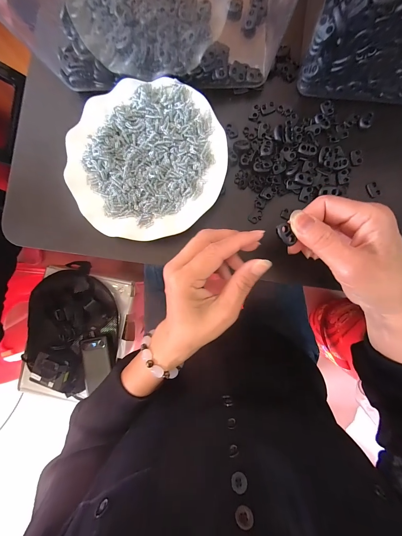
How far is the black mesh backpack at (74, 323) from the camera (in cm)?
57.0
